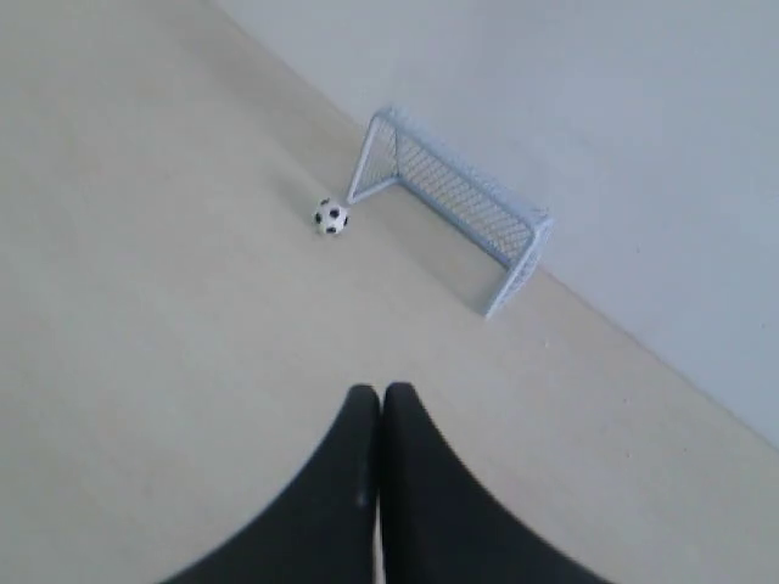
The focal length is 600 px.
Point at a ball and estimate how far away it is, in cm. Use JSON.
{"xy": [331, 218], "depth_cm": 62.1}
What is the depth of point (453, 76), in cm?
64.2
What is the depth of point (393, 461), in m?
0.09
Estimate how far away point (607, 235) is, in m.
0.61
